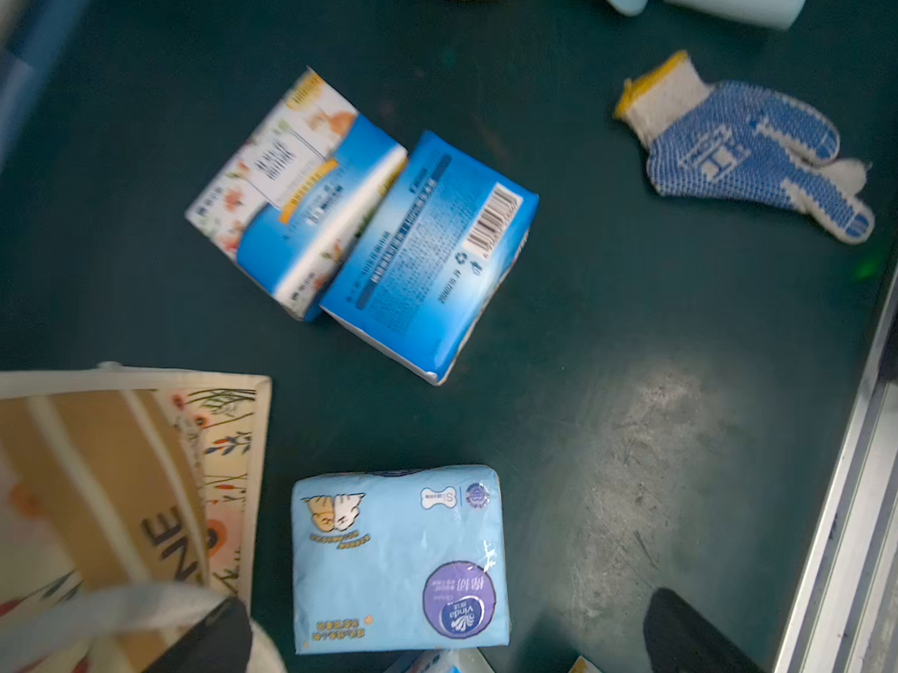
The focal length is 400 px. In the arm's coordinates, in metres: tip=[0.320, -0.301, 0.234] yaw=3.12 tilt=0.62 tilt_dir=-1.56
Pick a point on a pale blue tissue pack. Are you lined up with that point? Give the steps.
Pale blue tissue pack: at (401, 556)
Where the gripper would land if lowered straight down: (453, 488)
Offset right in the picture ~ -0.033 m
Offset up in the picture ~ -0.039 m
Picture right, in the arm's axes = (cos(yaw), sin(yaw)) = (cos(3.12), sin(3.12)) = (-1.000, 0.022)
Picture up, in the arm's axes = (-sin(yaw), cos(yaw)) = (-0.022, -1.000)
Move = offset right * picture right + offset up * picture up = -0.033 * (-1.000, 0.022) + (-0.039) * (-0.022, -1.000) = (0.034, 0.038) m
Target = tip + move = (0.320, -0.301) + (0.034, 0.038) = (0.354, -0.263) m
Length of the move = sqrt(0.034**2 + 0.038**2) = 0.051 m
Lined up (within 0.02 m)? 0.051 >= 0.02, so no
